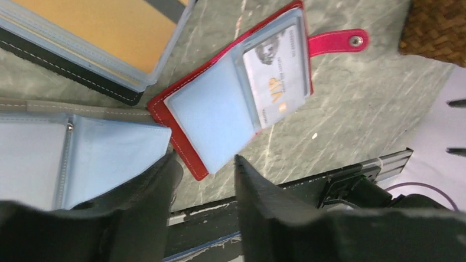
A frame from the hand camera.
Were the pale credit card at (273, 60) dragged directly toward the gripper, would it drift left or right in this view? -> Left.
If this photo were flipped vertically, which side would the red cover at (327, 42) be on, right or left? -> Right.
